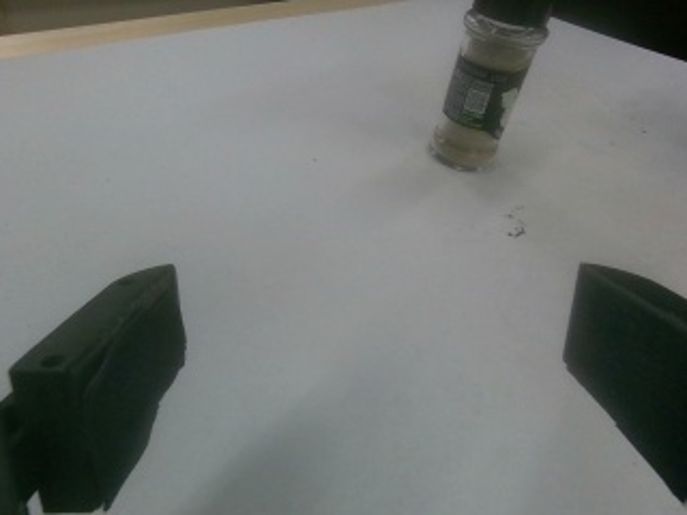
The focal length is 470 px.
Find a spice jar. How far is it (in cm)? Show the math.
Location: (507, 35)
Opposite edges: (454, 71), (518, 89)
Span in pixels = √((518 - 454)² + (89 - 71)²) = 66 px
Real span ≈ 3.4 cm
Depth = focal length · real span / span in pixels = 470 · 3.4 / 66 = 24.2 cm
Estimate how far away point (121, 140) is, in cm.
25.3
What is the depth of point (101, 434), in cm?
6.1
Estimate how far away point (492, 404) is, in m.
0.162
